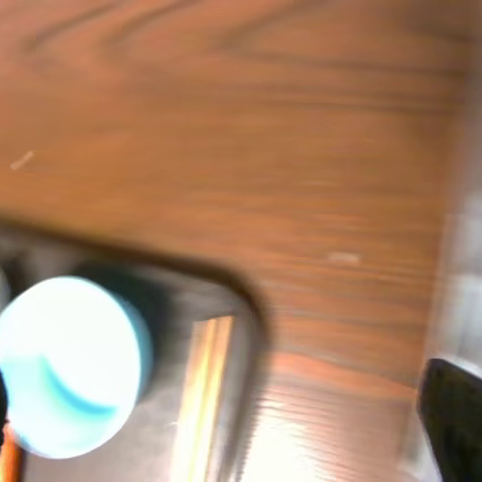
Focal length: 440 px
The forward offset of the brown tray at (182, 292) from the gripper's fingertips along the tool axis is 0.209 meters.
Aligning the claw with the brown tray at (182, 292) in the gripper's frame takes 0.017 meters to the left and 0.101 meters down.
